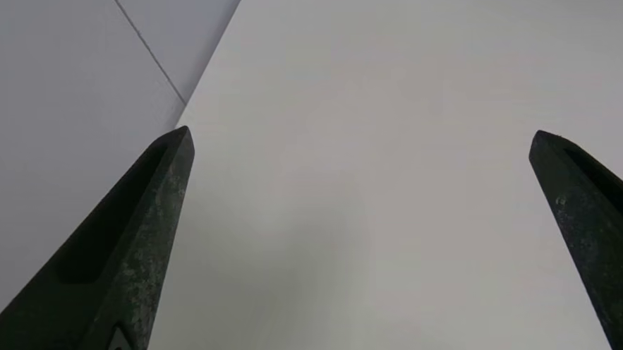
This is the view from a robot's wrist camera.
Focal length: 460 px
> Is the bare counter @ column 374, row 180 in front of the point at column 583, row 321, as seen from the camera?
no
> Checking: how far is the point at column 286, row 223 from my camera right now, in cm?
I'd say 32.7 cm.
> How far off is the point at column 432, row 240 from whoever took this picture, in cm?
Its depth is about 30.3 cm.
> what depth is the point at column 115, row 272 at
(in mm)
Roughly 77 mm from the viewpoint.
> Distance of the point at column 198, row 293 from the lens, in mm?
That's 314 mm.
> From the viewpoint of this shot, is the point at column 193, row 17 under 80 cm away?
yes
